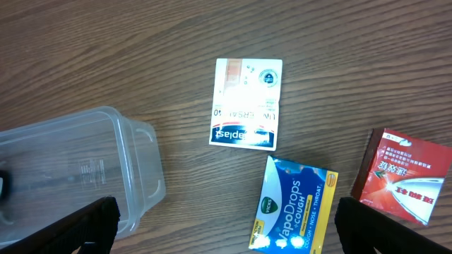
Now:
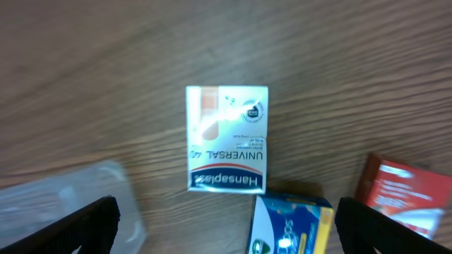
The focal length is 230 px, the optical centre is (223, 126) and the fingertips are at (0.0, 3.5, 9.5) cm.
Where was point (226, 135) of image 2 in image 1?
[245, 97]
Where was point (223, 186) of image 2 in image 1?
[239, 142]
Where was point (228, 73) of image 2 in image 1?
[251, 55]
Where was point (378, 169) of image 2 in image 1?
[381, 138]
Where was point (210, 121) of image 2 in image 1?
[233, 85]
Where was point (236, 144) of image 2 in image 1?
[253, 105]
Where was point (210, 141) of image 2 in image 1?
[231, 102]
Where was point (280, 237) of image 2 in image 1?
[288, 197]
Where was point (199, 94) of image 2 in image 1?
[226, 64]
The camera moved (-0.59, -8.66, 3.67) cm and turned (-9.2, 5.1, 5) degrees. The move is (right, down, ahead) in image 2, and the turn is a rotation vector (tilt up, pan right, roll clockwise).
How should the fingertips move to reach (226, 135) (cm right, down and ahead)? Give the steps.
Same point in image 1: (245, 97)
Lens distortion: small
With the camera's turn undone = (245, 97) rotated by (9.2, -5.1, -5) degrees = (221, 58)
Shift in y = 58 - 135 = -77 px
Pixels from centre = 58 - 126 = -68 px
Depth = (focal length * move down - pixels from centre * move ahead) / shift = (230 * (-8.66) - (-68) * 3.67) / (-77) = (-1991.8 - (-249.56)) / (-77) = -1742.24 / (-77) = 22.6 cm
Right of the camera = (x - centre x) * depth / focal length = (226 - 223) * 22.6 / 230 = 0.3 cm
Down from the camera = (y - centre y) * depth / focal length = (135 - 126) * 22.6 / 230 = 0.9 cm
Offset = (right, down, depth) - fingertips = (0.3, 0.9, 22.6) - (0.0, 3.5, 9.5) = (0.3, -2.6, 13.1) cm
Between the fingers? no
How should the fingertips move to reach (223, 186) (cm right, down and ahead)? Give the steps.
Same point in image 1: (239, 142)
Lens distortion: small
With the camera's turn undone = (239, 142) rotated by (9.2, -5.1, -5) degrees = (218, 104)
Shift in y = 104 - 186 = -82 px
Pixels from centre = 104 - 126 = -22 px
Depth = (focal length * move down - pixels from centre * move ahead) / shift = (230 * (-8.66) - (-22) * 3.67) / (-82) = (-1991.8 - (-80.74)) / (-82) = -1911.06 / (-82) = 23.3 cm
Right of the camera = (x - centre x) * depth / focal length = (223 - 223) * 23.3 / 230 = 0.0 cm
Down from the camera = (y - centre y) * depth / focal length = (186 - 126) * 23.3 / 230 = 6.1 cm
Offset = (right, down, depth) - fingertips = (0.0, 6.1, 23.3) - (0.0, 3.5, 9.5) = (0.0, 2.6, 13.8) cm
Between the fingers? no
